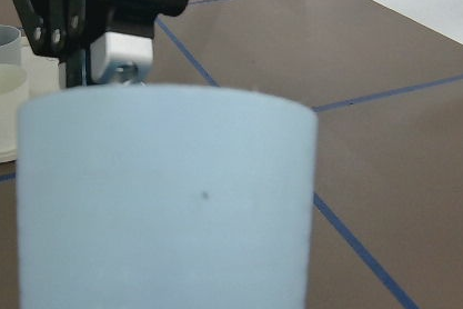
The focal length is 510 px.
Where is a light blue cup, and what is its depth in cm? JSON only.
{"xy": [164, 197], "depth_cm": 11.0}
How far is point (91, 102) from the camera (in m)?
0.114
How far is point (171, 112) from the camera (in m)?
0.110
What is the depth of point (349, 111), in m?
0.626
